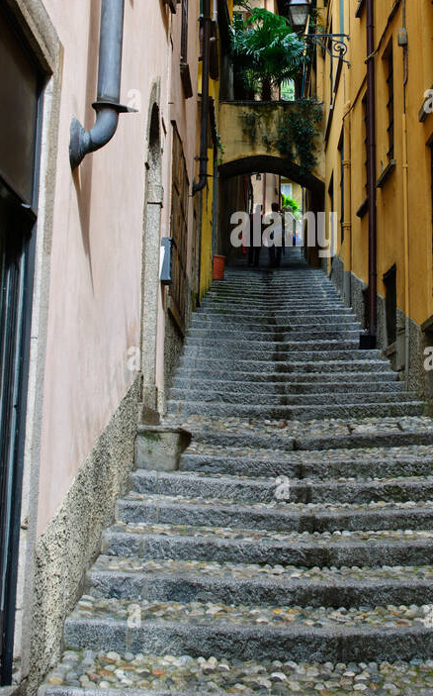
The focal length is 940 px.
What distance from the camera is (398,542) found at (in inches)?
198

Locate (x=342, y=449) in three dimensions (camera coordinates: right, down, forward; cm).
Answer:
(89, 72, 670)

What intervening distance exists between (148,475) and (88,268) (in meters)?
1.77

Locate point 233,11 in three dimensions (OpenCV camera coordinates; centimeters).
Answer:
(43, -857, 2353)

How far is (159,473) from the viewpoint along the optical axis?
20.0 ft

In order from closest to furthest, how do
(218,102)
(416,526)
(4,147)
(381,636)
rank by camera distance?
(4,147) → (381,636) → (416,526) → (218,102)

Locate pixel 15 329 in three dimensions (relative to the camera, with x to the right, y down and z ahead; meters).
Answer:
(-0.75, -0.07, 3.59)

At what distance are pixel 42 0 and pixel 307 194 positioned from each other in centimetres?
1956

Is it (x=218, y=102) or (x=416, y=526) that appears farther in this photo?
(x=218, y=102)

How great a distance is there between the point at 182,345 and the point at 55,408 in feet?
18.9

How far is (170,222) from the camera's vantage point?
8740 millimetres

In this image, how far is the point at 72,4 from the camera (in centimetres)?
416

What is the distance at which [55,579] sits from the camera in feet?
13.3

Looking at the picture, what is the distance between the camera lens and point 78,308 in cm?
451

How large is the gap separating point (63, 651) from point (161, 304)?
403 centimetres

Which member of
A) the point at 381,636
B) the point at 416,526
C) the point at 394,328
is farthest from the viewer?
the point at 394,328

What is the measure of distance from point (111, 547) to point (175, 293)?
4.30 meters

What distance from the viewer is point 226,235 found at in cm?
2399

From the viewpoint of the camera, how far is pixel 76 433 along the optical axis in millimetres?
4478

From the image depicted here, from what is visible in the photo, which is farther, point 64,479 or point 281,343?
point 281,343

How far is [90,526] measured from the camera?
4.80m

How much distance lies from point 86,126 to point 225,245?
19.4 metres

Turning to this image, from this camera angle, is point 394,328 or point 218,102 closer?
point 394,328
